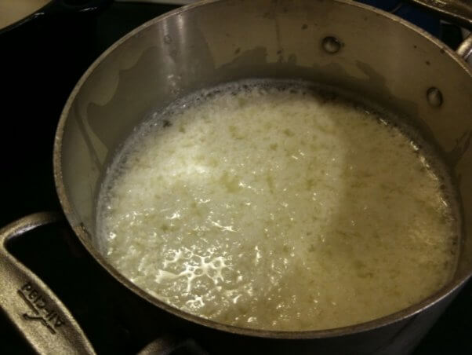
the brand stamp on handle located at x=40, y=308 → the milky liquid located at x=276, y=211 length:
176 mm
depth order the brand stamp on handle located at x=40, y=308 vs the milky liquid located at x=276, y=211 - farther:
the milky liquid
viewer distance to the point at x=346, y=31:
543 mm
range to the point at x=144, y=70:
538 mm
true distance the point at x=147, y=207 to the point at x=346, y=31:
178 mm
